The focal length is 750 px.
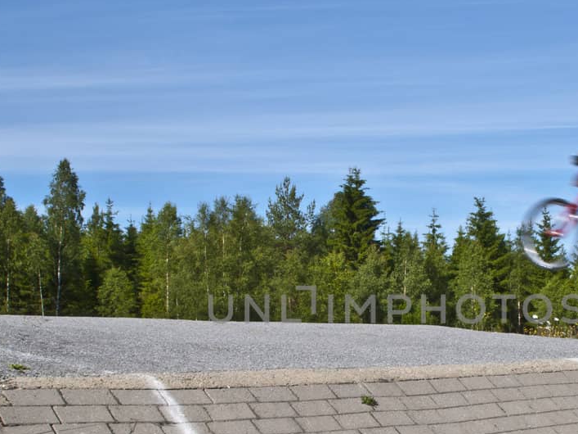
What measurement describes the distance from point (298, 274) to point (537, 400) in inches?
1155

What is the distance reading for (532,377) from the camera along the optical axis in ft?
25.7

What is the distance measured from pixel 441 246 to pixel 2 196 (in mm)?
28453

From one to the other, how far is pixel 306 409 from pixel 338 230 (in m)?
41.2

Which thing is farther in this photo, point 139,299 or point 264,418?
point 139,299

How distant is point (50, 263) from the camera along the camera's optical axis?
47315 millimetres

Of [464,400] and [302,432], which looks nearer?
[302,432]

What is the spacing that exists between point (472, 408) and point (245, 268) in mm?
30428

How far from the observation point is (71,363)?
25.1 feet

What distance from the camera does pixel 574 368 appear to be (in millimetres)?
8480

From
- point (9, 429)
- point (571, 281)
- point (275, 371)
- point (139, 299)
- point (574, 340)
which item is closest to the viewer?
point (9, 429)

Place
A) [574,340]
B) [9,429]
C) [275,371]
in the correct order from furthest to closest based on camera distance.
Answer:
[574,340], [275,371], [9,429]

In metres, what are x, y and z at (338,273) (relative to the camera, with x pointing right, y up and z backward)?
(2.47, -2.85, -37.41)

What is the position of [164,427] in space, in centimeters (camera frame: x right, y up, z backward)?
(-86, -148, -532)

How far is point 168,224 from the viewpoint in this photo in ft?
201

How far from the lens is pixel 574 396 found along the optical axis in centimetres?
769

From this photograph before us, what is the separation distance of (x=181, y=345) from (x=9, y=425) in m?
5.19

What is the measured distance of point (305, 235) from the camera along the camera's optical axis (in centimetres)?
4907

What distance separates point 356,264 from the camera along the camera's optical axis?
142ft

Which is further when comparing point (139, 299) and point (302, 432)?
point (139, 299)

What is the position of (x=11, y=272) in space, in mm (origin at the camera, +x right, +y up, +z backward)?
(-16197, -3445, -47113)

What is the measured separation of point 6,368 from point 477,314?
22.7m

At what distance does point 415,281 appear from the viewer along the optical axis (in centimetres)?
3493
